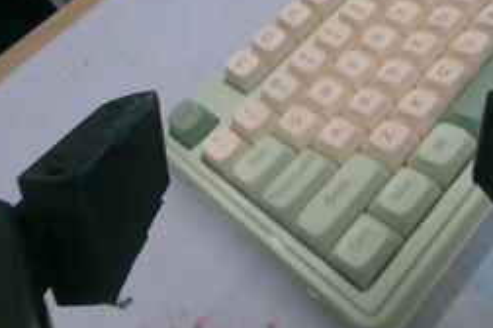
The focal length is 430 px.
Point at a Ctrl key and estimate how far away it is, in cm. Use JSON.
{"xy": [360, 254], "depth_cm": 14.1}
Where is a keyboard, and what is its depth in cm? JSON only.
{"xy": [476, 2], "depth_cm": 19.4}
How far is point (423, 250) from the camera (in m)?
0.144
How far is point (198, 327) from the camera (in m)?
0.175
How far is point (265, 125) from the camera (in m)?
0.186
